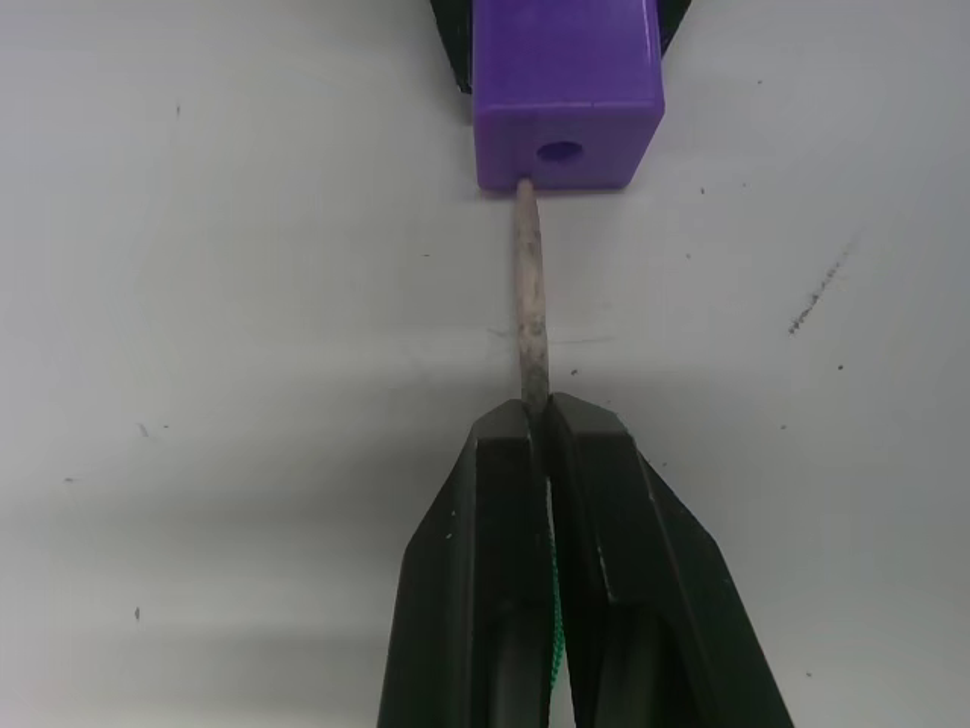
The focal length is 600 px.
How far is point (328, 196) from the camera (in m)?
0.119
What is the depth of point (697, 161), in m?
0.112
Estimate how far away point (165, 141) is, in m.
0.126
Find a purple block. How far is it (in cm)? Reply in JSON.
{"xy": [567, 84], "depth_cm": 8.9}
